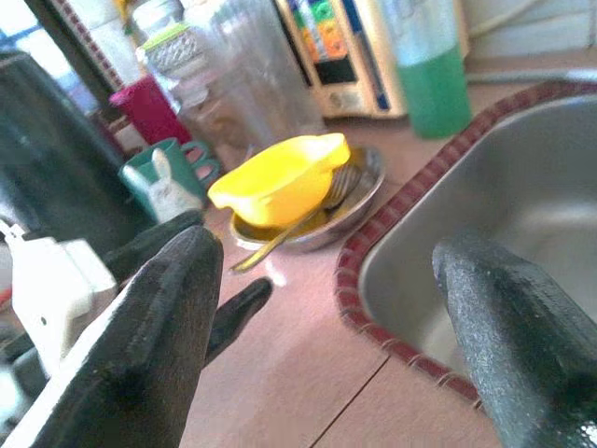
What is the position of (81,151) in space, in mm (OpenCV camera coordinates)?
(-262, -82, 451)

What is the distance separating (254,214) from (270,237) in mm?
27

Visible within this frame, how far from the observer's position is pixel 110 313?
0.063m

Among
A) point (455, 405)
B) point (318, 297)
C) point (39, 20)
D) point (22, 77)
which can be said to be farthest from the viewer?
point (39, 20)

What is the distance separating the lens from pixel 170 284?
0.229ft

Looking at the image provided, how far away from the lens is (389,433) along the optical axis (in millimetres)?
180

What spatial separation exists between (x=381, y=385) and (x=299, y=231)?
0.147 metres

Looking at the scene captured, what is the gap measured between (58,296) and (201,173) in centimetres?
33.3

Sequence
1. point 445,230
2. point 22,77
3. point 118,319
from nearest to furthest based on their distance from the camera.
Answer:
point 118,319 < point 445,230 < point 22,77

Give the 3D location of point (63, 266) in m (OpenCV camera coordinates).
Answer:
(-0.103, 0.020, 0.163)

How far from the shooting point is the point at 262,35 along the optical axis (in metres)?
0.375

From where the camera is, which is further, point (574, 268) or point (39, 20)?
point (39, 20)

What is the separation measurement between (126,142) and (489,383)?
751 mm

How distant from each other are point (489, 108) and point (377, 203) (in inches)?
6.49

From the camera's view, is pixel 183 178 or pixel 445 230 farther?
pixel 183 178

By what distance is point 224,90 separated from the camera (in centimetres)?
42.0

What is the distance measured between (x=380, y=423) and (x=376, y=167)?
8.05 inches

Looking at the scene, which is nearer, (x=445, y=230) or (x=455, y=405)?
(x=455, y=405)

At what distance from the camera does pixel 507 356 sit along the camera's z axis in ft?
0.225

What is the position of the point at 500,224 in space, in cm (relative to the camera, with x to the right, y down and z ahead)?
(22.2, 0.5, 40.8)

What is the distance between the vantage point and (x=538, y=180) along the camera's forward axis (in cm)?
39.0

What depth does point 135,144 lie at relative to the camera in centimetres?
71.5

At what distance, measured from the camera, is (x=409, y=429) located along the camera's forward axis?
0.582 ft
